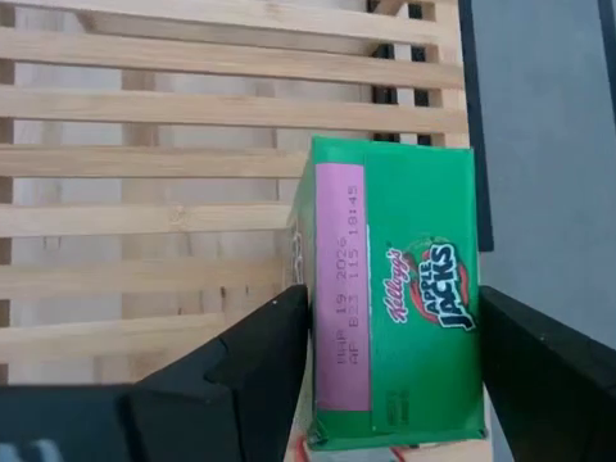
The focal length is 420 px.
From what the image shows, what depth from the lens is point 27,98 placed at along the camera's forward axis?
196 millimetres

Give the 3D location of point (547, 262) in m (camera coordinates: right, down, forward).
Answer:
(0.774, 0.102, 1.274)

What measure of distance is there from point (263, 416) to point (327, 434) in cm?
2.2

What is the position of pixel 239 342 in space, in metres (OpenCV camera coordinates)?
(-0.012, 0.020, 0.075)

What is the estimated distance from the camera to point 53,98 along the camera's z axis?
0.646 feet

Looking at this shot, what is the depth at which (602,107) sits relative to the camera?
4.529 ft

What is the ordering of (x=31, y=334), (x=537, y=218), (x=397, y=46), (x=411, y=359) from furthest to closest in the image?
(x=537, y=218), (x=397, y=46), (x=31, y=334), (x=411, y=359)

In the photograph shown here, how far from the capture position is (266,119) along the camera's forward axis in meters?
0.213

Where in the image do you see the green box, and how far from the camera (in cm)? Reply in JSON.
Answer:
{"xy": [394, 295], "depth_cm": 9.2}

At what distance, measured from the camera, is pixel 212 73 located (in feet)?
0.691

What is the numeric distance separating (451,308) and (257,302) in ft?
0.413

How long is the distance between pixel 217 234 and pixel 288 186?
42 mm

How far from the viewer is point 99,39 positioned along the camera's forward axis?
20.2 cm

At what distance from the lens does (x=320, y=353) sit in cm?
9.1

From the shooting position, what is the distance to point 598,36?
4.624ft

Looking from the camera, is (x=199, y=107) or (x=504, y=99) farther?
(x=504, y=99)

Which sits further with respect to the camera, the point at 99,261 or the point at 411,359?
the point at 99,261

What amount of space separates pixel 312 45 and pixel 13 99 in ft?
0.463
